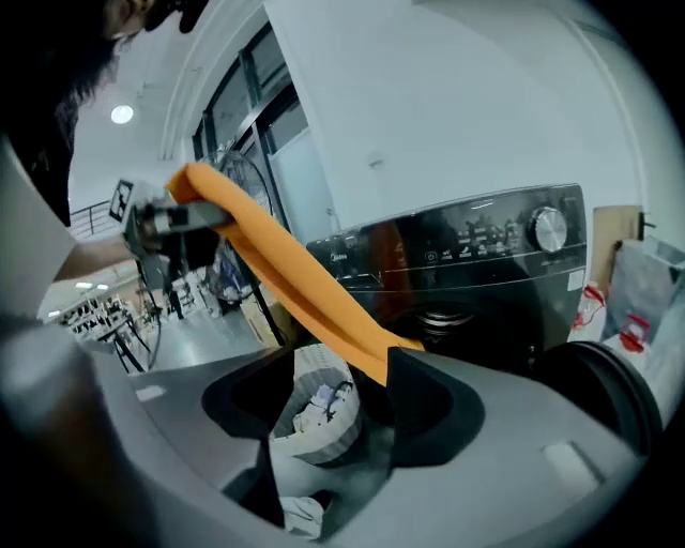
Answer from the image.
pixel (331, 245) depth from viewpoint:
0.360 meters
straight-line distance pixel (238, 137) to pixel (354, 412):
3.013 meters
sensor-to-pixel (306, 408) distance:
0.612 meters
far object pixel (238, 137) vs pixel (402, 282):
pixel (238, 137)
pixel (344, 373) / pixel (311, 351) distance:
0.173 meters
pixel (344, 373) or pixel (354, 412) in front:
pixel (354, 412)
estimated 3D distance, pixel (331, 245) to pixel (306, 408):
0.757 meters
